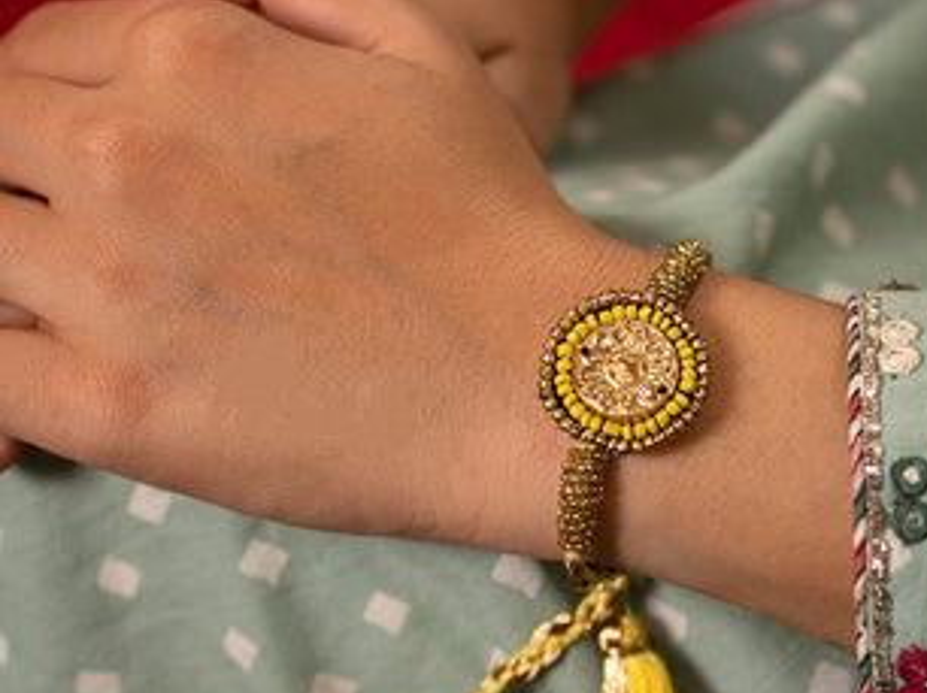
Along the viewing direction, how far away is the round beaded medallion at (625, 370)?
Looks like 29.4 centimeters.
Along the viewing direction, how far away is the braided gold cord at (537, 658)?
Looks like 30.4 centimeters.
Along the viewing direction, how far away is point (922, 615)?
Looks like 28.3 centimeters.
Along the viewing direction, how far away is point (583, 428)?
Looks like 29.5 centimeters.
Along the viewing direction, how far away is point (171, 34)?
Looks like 32.4 centimeters.
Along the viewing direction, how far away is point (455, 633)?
Looks like 31.7 centimeters.
